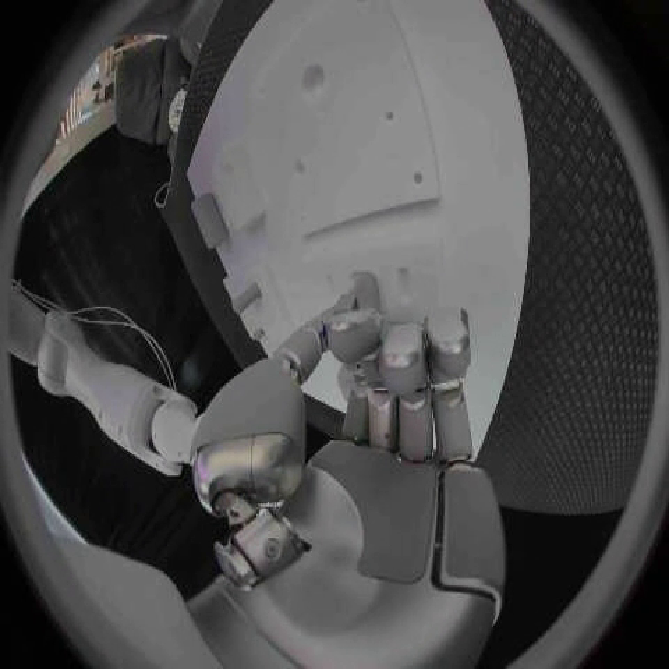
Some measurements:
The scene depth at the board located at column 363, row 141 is 3.4 inches.
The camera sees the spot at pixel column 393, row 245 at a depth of 4.3 inches.
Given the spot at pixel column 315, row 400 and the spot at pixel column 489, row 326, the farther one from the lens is the spot at pixel column 315, row 400.
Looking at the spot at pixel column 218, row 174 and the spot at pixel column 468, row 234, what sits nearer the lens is the spot at pixel column 468, row 234.
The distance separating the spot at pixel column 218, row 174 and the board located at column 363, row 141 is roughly 6.4 inches.
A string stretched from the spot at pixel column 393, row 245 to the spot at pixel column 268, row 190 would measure 4.8 inches.
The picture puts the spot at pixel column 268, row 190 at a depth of 5.8 inches.
